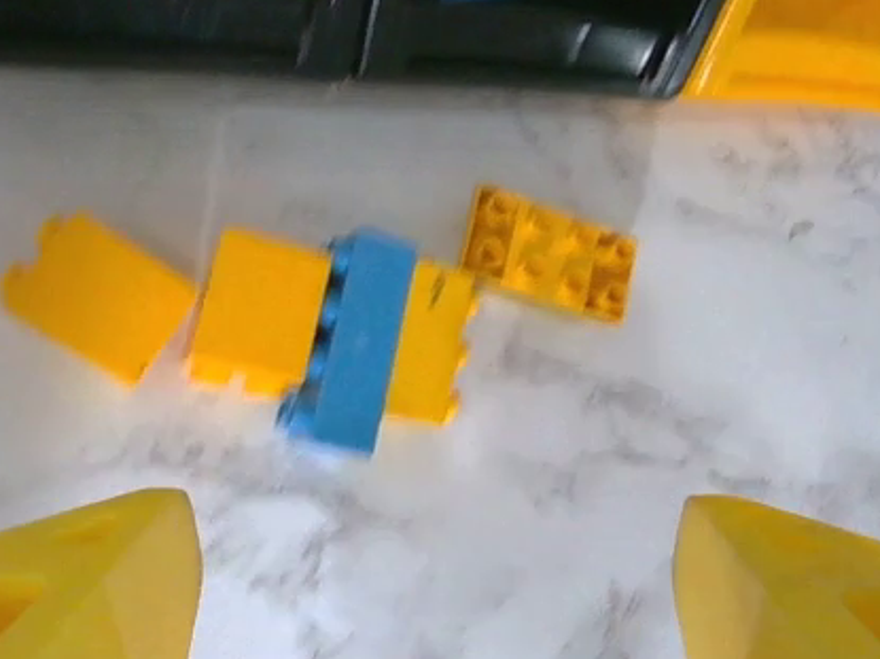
Query: If a loop walks image rows from top to bottom, which of the yellow brick at pixel column 266, row 291 or the small blue brick at pixel column 336, row 407 does it hit first?
Result: The yellow brick
Query: If the camera rolled a full turn around its lens axis, which side of the image would the yellow brick at pixel column 266, row 291 be on, right or left?
Result: Left
Query: If y counts upward from the bottom of the image, does max(y of the yellow brick at pixel column 266, row 291, y of the small blue brick at pixel column 336, row 407) equal the y of the yellow brick at pixel column 266, row 291?
Result: Yes
